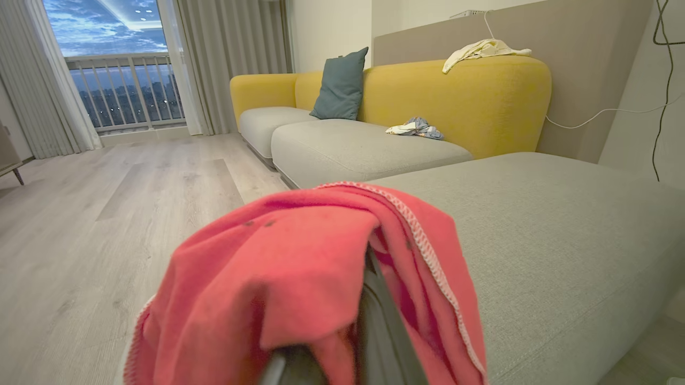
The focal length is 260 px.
camera depth of the yellow-backed sofa seen at (x=471, y=101) (m): 1.0
the teal cushion seen at (x=342, y=86) distance from lens (m): 1.7
farther from lens, the small cloth seen at (x=415, y=127) or the spot at (x=296, y=111): spot at (x=296, y=111)
the spot at (x=161, y=140) farther than the spot at (x=335, y=15) by (m): 0.7
depth at the spot at (x=424, y=85) (m): 1.2
more distant: the spot at (x=142, y=62) or the spot at (x=598, y=267): spot at (x=142, y=62)
